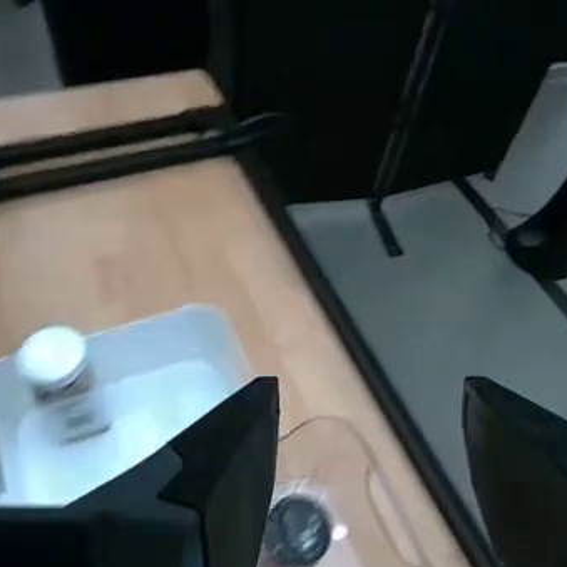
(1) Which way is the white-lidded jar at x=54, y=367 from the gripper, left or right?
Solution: Left
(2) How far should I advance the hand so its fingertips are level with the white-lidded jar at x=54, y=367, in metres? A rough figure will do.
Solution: 0.25 m
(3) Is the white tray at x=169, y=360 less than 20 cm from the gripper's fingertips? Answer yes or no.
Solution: No
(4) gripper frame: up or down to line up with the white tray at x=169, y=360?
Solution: Down
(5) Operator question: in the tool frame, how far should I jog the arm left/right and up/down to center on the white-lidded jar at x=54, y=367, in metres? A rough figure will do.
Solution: Left by 0.20 m and down by 0.12 m
